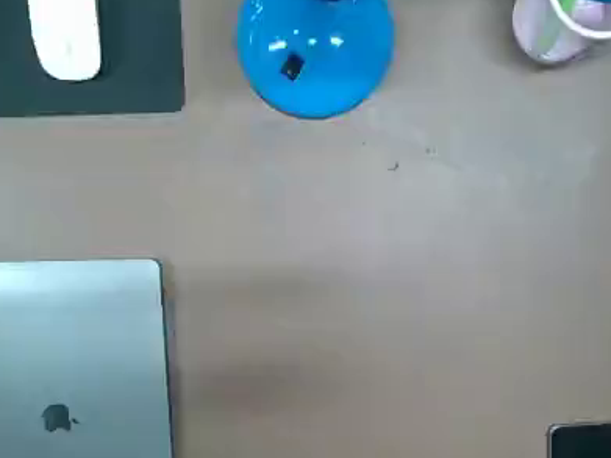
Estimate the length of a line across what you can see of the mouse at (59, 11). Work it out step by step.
Real size ≈ 6.0 cm
Edge pixels: (29, 14), (98, 9)
Size in the image = √((98 − 29)² + (14 − 9)²) = 69 px
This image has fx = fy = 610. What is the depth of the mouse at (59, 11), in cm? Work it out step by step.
Distance from the camera = focal length × real size / size in the image = 610 × 6.0 / 69 = 53.0 cm
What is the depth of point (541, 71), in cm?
54.7
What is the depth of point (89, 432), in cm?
59.6
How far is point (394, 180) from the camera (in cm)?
56.2
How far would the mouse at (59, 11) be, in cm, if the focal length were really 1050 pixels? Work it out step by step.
Distance from the camera = focal length × real size / size in the image = 1050 × 6.0 / 69 = 91.3 cm
